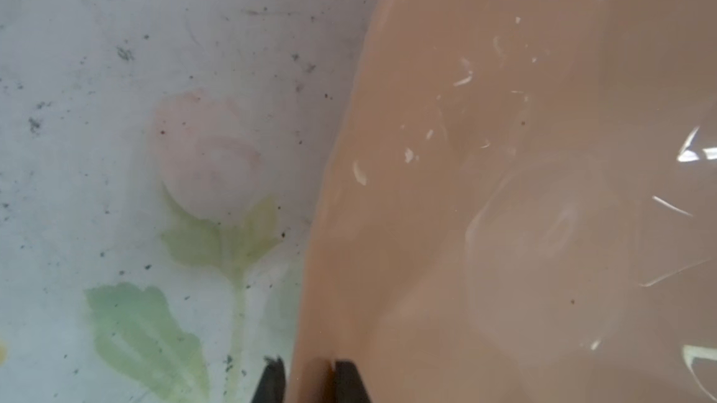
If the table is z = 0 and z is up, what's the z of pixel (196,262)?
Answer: 0.0 centimetres
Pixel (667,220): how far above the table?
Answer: 2.3 centimetres
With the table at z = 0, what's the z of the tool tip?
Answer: 5.7 centimetres
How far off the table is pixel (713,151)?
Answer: 2.9 centimetres
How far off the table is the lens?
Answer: 14.6 centimetres
